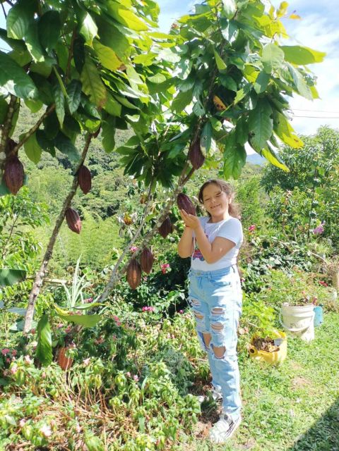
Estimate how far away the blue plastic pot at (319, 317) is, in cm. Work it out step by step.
Edges: (318, 305), (318, 326)
Real span ≈ 22.1 cm
Span in the image = 326 - 305 = 21 px
Focal length ≈ 350 px
Distance from the camera = focal length · real span / span in the image = 350 · 22.1 / 21 = 368.3 cm
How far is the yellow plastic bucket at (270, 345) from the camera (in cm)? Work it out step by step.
Edges: (248, 348), (287, 348)
Real span ≈ 28.5 cm
Span in the image = 287 - 248 = 39 px
Distance from the camera = focal length · real span / span in the image = 350 · 28.5 / 39 = 255.8 cm
